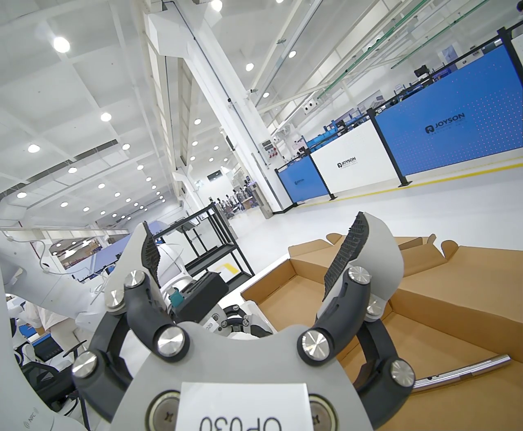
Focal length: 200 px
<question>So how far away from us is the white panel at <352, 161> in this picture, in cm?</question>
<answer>about 283.1cm</answer>
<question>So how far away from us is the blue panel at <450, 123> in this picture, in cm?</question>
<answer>about 182.7cm</answer>
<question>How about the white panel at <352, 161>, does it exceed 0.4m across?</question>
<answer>yes</answer>
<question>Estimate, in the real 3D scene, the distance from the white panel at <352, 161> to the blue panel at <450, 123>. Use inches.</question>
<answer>about 45.7in</answer>
